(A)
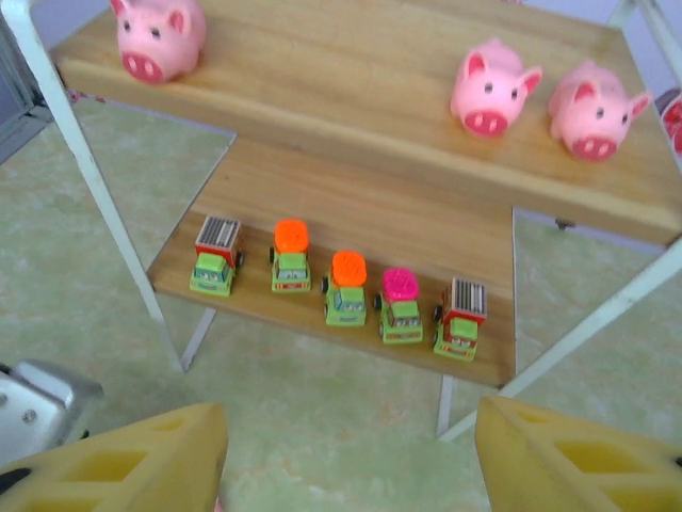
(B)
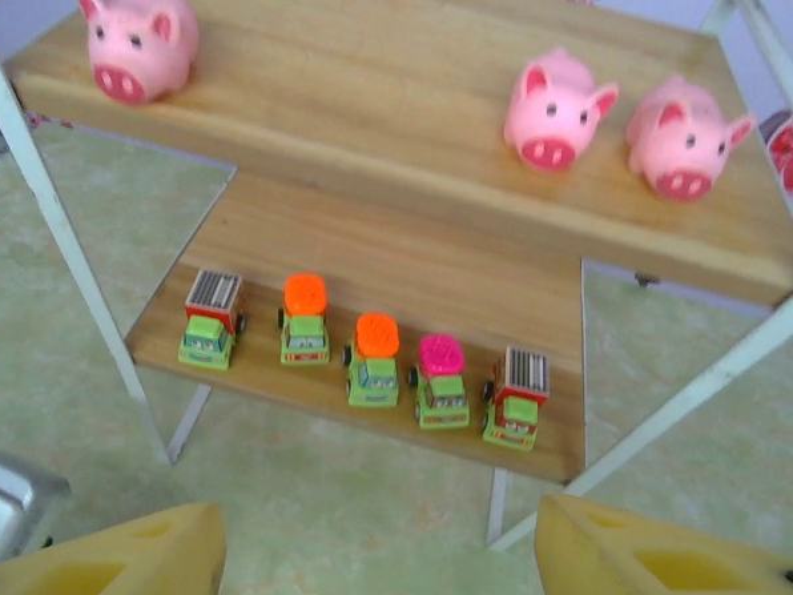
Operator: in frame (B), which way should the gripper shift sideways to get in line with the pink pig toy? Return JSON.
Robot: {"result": "left"}
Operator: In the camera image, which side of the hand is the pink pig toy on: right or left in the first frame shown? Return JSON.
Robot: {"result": "left"}
